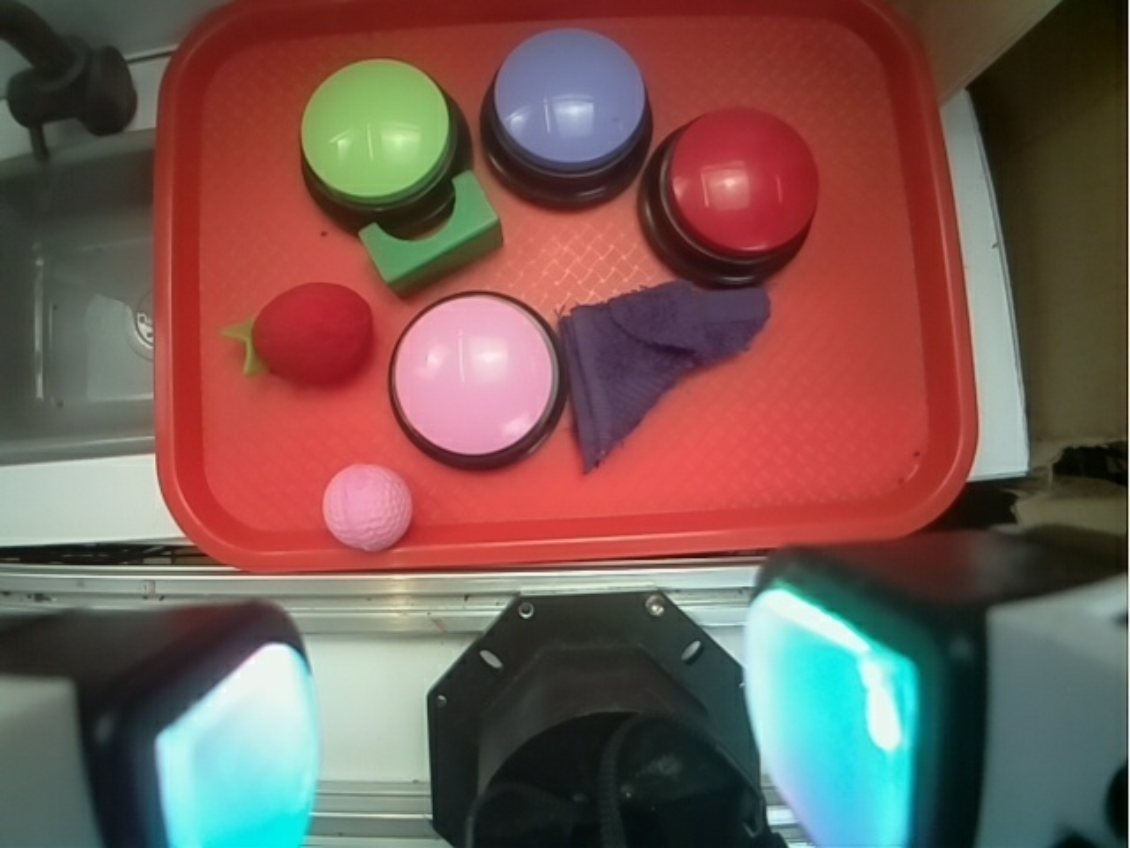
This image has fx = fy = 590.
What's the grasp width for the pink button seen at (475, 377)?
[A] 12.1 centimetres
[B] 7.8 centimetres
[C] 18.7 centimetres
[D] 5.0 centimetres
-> B
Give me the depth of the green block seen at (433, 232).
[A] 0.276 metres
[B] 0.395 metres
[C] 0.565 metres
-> A
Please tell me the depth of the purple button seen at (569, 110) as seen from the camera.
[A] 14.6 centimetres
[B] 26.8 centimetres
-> B
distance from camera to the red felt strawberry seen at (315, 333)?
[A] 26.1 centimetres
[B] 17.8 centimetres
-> A
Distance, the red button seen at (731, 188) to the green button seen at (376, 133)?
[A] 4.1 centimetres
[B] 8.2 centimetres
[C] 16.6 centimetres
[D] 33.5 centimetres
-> C
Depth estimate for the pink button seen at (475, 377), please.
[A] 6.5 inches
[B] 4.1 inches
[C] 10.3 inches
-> C
